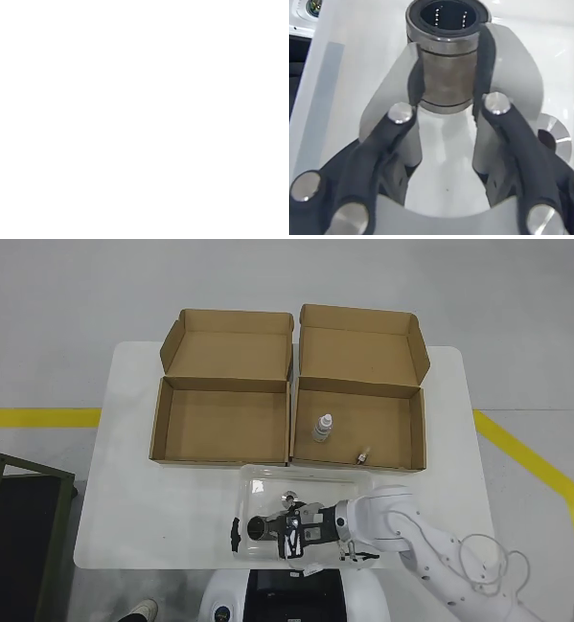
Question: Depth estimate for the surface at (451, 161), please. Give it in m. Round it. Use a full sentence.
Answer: From where the picture was taken, the surface at (451, 161) is about 0.22 m away.

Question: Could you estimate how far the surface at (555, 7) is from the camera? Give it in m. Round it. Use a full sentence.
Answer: The surface at (555, 7) sits 0.18 m from the camera.

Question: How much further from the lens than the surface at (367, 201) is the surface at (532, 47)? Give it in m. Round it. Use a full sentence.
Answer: How much farther the surface at (532, 47) is than the surface at (367, 201) from the camera: 0.14 m.

